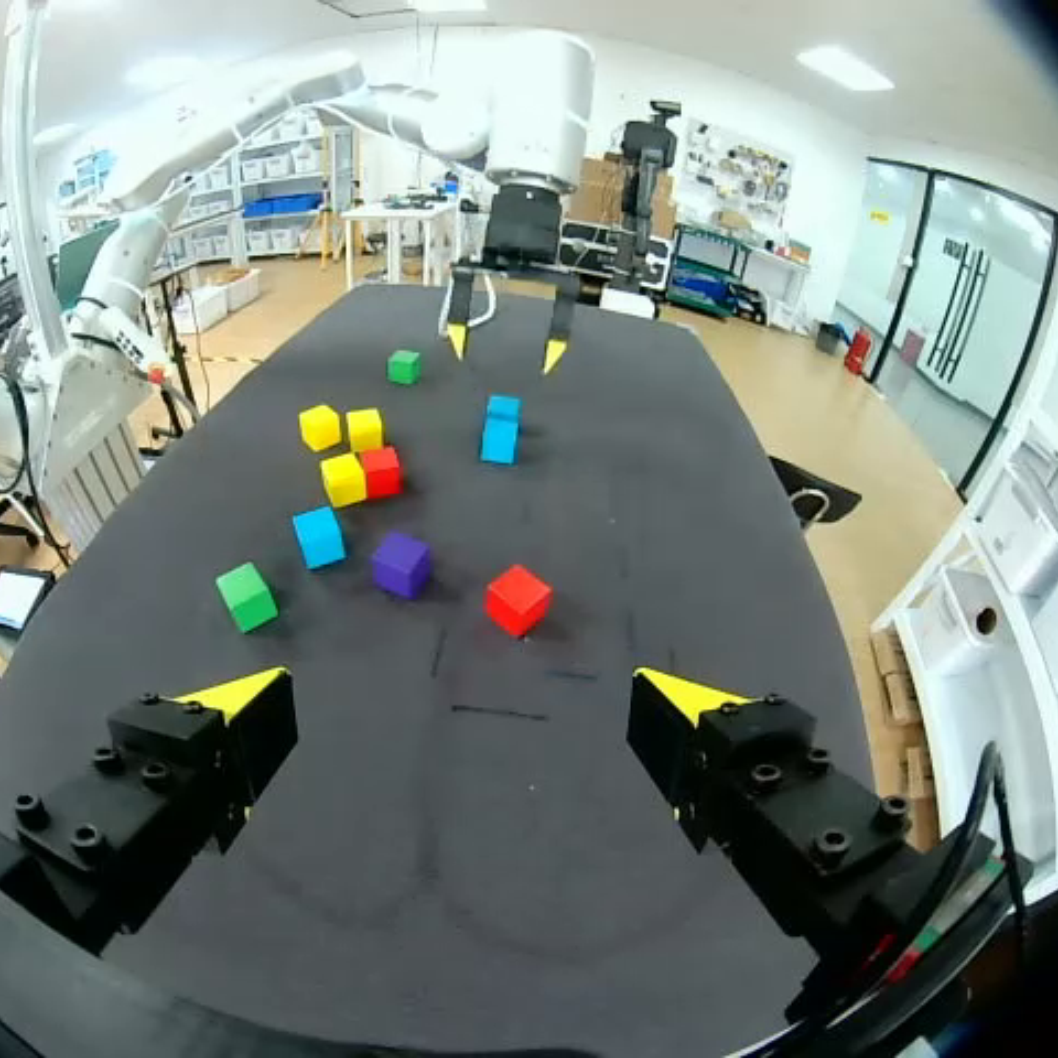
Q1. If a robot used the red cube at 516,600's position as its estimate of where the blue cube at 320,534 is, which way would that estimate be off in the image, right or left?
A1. right

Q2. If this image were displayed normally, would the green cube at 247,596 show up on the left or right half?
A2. left

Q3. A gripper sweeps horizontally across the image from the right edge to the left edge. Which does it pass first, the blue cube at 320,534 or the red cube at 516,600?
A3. the red cube

